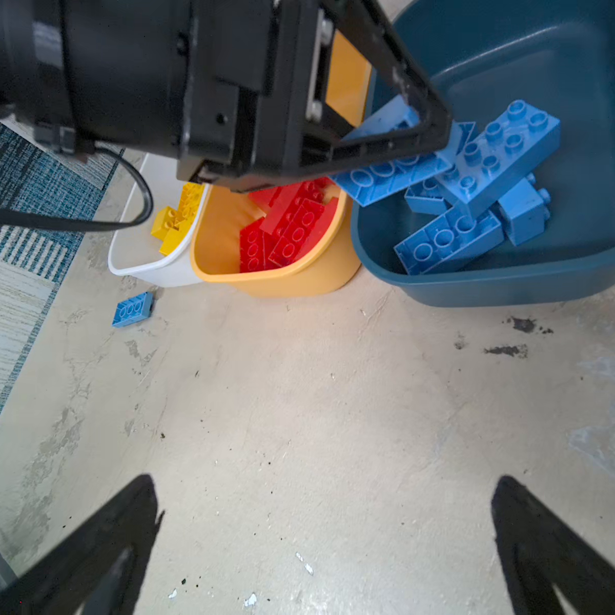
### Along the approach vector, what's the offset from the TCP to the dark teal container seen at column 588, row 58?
9.3 inches

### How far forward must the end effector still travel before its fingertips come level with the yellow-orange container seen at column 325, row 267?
6.9 inches

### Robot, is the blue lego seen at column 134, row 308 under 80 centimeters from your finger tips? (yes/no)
yes

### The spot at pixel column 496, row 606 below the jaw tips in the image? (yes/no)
yes

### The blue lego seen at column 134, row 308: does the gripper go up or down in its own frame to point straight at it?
down

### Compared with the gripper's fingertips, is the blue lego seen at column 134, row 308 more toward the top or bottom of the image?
top

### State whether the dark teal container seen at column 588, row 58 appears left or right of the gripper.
right

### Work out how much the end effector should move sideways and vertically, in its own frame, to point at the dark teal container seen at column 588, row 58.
right 7.5 inches; up 4.9 inches

